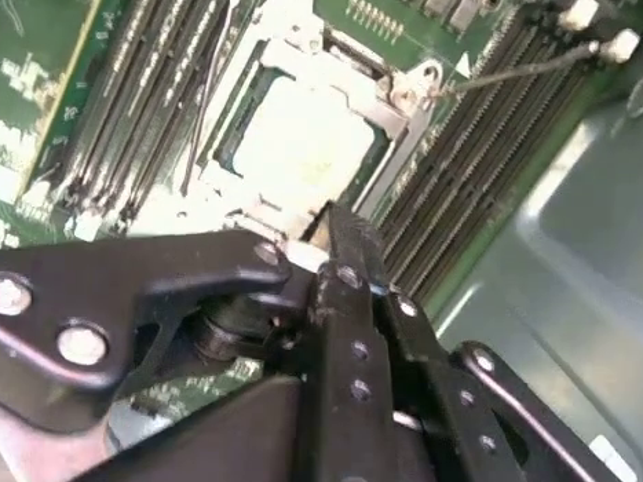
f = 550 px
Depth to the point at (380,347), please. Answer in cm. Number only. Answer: 10.1
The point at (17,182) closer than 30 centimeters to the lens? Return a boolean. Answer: True
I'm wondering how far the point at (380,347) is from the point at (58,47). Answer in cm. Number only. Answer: 16.5
